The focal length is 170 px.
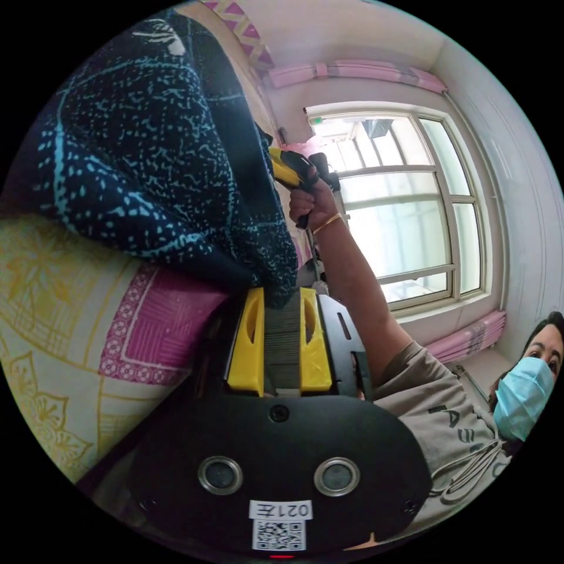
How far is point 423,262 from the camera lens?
152.8 cm

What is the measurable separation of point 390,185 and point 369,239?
0.681m

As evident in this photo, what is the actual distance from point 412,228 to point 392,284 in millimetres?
687

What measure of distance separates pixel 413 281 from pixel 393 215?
79.6cm

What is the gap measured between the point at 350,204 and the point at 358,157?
59.0cm

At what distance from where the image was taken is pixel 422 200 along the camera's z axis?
4.366ft

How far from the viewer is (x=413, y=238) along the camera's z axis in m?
1.499

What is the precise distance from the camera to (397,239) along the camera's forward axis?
1.559 m

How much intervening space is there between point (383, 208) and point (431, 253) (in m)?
0.797

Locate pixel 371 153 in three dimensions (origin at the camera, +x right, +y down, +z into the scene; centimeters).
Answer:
(96.9, -150.8, 133.0)

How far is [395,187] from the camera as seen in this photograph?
1385 millimetres

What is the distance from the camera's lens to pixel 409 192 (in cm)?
135.2

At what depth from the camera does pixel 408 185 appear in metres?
1.327

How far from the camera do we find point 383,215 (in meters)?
1.527

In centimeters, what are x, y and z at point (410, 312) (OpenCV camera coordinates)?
(147.2, 29.0, 158.5)

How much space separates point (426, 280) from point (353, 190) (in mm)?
1358

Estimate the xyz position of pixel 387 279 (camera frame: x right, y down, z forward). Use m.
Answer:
(1.185, -0.091, 1.691)
